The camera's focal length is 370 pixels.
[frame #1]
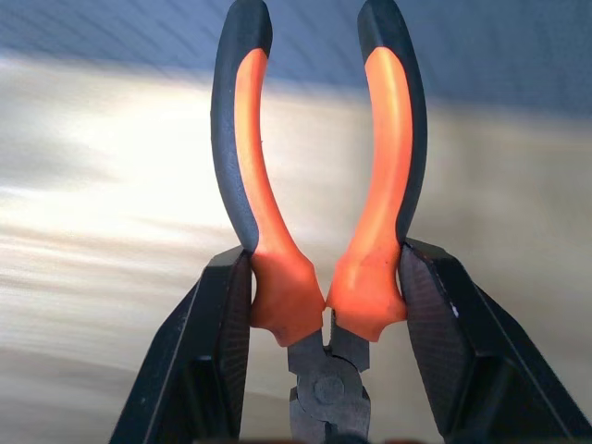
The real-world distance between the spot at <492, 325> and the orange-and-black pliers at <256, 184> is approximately 2.2 inches.
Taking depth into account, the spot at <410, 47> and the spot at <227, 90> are 1.8 inches apart.
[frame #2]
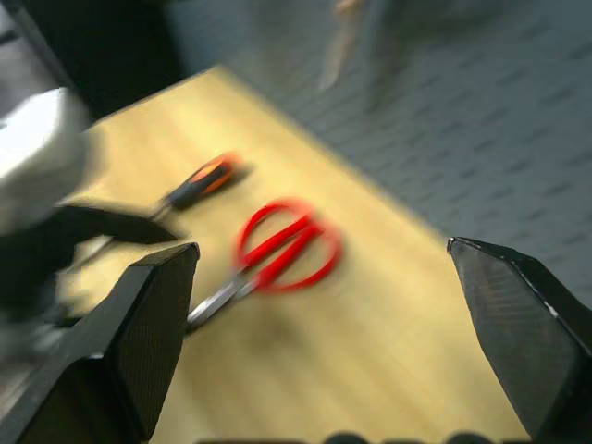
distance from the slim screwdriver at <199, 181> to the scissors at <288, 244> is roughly 4.4 inches
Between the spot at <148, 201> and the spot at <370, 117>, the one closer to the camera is the spot at <370, 117>.
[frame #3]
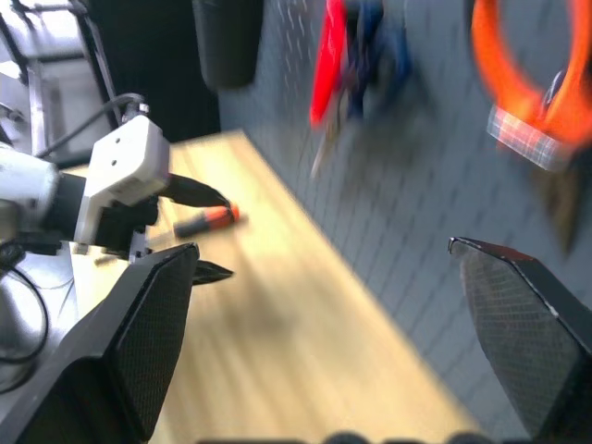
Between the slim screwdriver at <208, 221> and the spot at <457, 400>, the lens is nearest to the spot at <457, 400>.
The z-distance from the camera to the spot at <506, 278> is 3.1 inches.
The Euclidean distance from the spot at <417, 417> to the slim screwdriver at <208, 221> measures 12.6 inches.
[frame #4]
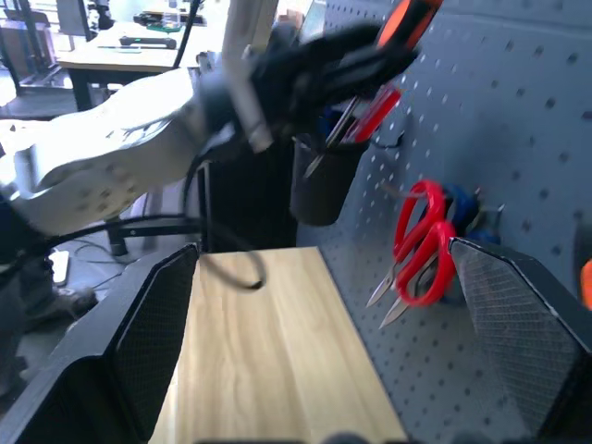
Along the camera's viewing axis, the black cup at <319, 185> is 14.7 inches out.
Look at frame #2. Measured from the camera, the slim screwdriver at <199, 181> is 14.3 inches away.
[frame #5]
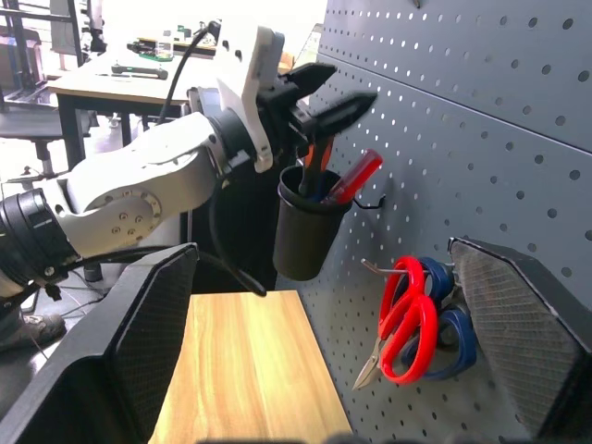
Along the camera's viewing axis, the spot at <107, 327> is 2.5 inches out.
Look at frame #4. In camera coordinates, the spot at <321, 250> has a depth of 24.8 inches.
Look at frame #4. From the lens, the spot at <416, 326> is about 13.9 inches away.
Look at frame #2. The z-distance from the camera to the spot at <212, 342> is 11.2 inches.
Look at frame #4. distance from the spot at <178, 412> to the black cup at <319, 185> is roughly 11.1 inches
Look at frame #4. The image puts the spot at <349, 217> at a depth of 19.8 inches.
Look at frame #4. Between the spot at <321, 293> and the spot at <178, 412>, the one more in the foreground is the spot at <178, 412>.
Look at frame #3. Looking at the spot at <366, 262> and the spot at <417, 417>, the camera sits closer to the spot at <417, 417>.
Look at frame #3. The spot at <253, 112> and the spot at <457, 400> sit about 18.3 inches from each other.
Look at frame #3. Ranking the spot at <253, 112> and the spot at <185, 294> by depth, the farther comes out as the spot at <253, 112>.
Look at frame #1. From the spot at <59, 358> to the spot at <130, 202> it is 3.6 inches.
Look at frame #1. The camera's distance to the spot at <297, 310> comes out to 3.4 inches.
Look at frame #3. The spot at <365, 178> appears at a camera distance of 13.7 inches.
